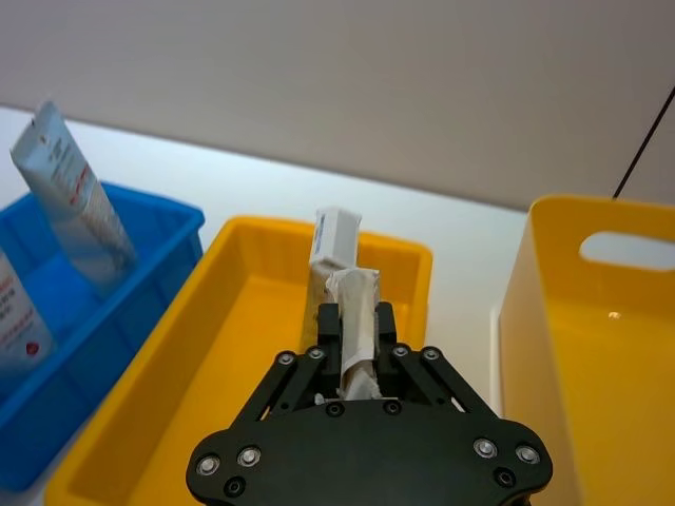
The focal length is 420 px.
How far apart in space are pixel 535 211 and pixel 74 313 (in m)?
0.397

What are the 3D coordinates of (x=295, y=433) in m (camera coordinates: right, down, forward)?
(-0.012, 0.050, 0.113)

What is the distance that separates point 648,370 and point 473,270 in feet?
0.543

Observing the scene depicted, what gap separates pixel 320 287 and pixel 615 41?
0.334 m

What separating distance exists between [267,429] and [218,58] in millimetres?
477

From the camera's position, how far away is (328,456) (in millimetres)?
105

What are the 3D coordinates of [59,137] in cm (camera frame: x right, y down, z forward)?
(-18.6, -7.6, 27.3)

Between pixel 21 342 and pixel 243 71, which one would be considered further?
pixel 243 71

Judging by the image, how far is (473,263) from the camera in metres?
0.429

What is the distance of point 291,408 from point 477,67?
388mm

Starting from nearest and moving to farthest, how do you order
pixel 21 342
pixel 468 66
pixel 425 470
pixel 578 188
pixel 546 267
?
1. pixel 425 470
2. pixel 21 342
3. pixel 546 267
4. pixel 468 66
5. pixel 578 188

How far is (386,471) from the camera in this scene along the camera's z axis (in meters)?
0.101

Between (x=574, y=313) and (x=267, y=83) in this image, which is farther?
(x=267, y=83)

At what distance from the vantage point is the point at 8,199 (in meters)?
0.491

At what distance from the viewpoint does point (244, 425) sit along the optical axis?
0.117m

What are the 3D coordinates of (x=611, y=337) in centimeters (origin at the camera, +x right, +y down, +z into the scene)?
(24.0, 7.6, 36.2)

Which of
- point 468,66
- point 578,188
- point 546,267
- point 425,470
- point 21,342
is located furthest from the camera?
point 578,188

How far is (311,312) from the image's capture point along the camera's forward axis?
0.297 m

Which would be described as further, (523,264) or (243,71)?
(243,71)

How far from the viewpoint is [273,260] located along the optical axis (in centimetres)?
37.8

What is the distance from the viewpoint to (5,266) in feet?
0.873

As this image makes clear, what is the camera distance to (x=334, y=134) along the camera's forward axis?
1.661 ft

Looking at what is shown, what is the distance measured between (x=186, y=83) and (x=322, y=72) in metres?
0.188
